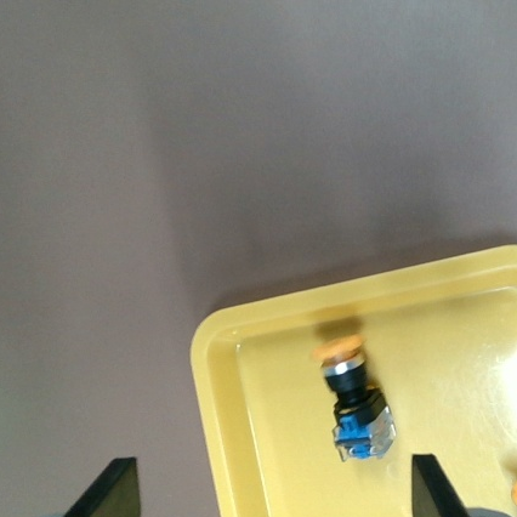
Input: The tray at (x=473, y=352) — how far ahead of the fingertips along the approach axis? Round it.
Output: Still 15 cm.
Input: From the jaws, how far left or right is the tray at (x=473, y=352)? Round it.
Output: 12 cm to the right or so.
